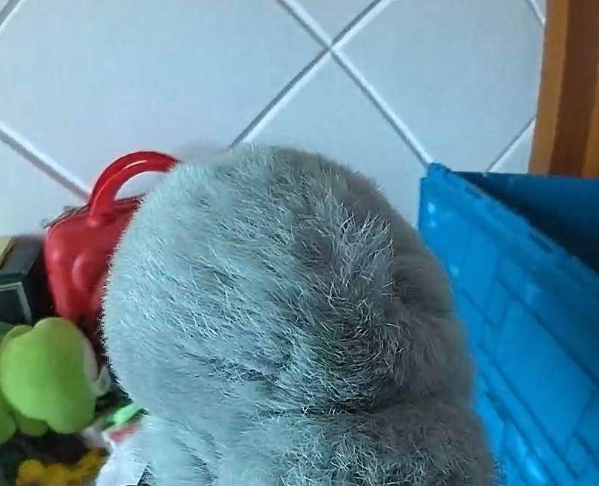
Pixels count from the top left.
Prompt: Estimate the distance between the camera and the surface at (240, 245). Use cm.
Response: 6.9

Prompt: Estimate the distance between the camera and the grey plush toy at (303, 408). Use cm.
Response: 6.3

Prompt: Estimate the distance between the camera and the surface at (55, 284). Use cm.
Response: 53.0

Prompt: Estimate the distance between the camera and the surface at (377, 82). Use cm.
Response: 74.1

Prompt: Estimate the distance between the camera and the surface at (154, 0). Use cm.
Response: 57.4

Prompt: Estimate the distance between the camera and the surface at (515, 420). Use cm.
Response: 33.5

